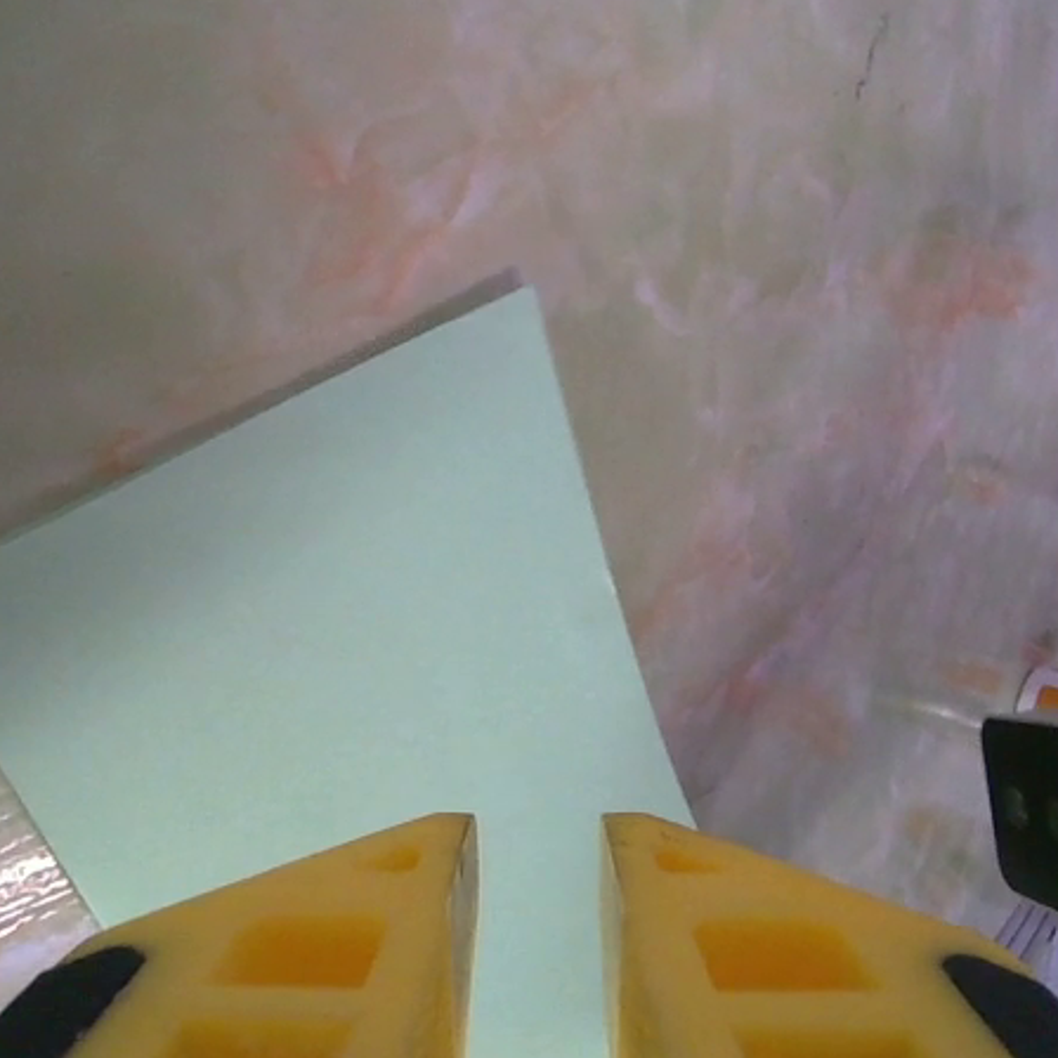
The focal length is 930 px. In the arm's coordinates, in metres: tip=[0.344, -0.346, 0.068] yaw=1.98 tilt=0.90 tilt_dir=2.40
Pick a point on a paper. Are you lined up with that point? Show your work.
Paper: pixel (334, 627)
Going straight down, the gripper lands at: (256, 673)
Gap right in the image: about 0.013 m
Gap up in the image: about 0.003 m
Image right, in the arm's axes = (cos(yaw), sin(yaw)) = (cos(1.98), sin(1.98)) = (-0.398, 0.917)
Image up, in the arm's axes = (-sin(yaw), cos(yaw)) = (-0.917, -0.398)
Move = gap right * image right + gap up * image up = 0.013 * (-0.398, 0.917) + 0.003 * (-0.917, -0.398) = (-0.008, 0.011) m
Goal = tip + move = (0.344, -0.346) + (-0.008, 0.011) = (0.336, -0.335) m
Length of the move = sqrt((-0.008)^2 + 0.011^2) = 0.014 m
Lined up (within 0.02 m)? 0.014 < 0.02, so yes
